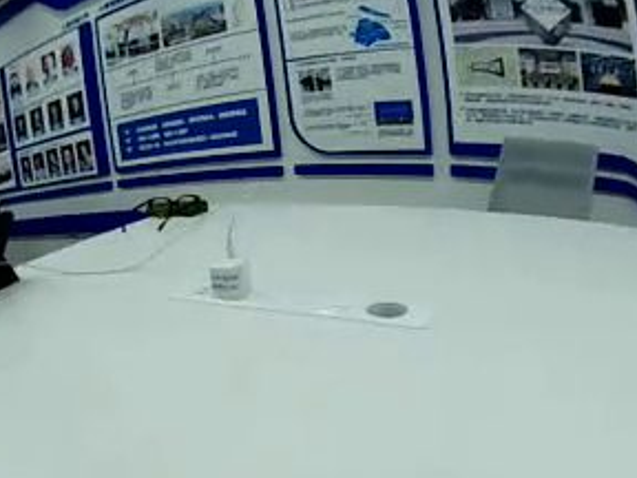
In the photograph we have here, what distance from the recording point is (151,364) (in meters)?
0.36

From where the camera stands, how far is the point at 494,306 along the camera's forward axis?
1.469 feet

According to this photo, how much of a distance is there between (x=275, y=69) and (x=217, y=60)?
343mm

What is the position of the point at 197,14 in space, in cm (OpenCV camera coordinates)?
(-59.5, -126.5, 230.2)

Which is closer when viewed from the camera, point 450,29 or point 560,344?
point 560,344

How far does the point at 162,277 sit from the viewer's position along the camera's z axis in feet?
1.97

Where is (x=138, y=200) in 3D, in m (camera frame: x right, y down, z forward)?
(-1.140, -0.273, 2.824)

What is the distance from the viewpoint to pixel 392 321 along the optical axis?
0.42 meters

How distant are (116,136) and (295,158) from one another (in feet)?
4.07

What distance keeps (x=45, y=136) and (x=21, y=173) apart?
1.639ft

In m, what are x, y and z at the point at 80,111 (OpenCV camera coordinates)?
(-1.552, -0.926, 2.786)

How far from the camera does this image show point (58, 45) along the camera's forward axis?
8.886 ft

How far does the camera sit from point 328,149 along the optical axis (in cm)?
227.8

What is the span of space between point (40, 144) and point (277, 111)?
1.98m

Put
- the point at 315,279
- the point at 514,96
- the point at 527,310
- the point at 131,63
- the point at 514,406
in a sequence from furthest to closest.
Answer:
the point at 131,63
the point at 514,96
the point at 315,279
the point at 527,310
the point at 514,406

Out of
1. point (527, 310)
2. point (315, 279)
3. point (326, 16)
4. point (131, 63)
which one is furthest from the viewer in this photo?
point (131, 63)

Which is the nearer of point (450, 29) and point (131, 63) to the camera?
point (450, 29)

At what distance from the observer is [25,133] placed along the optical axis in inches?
120.13

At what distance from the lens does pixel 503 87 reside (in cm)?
188.2

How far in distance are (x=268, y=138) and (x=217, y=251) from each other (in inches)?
69.02

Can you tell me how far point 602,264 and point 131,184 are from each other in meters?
2.76

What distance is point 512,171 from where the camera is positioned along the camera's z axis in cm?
164.9
